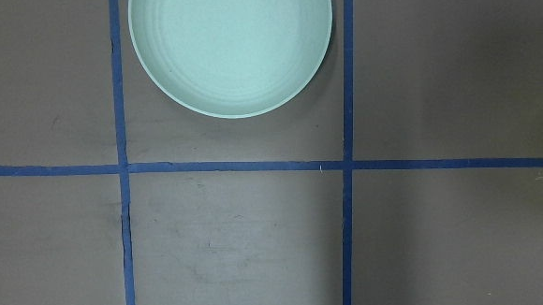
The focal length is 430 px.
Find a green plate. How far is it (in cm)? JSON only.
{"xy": [229, 28], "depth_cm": 44.8}
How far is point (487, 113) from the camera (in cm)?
46.2
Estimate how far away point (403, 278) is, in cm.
48.3
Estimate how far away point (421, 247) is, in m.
0.48
